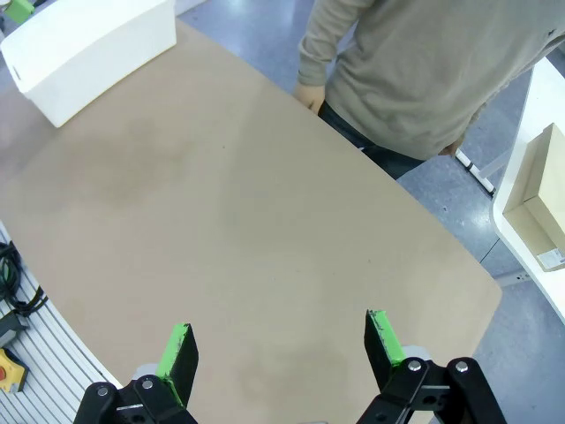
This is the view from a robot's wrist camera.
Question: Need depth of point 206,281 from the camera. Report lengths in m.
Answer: ~0.495 m.

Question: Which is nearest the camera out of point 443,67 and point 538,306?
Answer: Point 443,67.

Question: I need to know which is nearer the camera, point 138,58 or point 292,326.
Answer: Point 292,326.

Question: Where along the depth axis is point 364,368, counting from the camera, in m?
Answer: ~0.483 m.

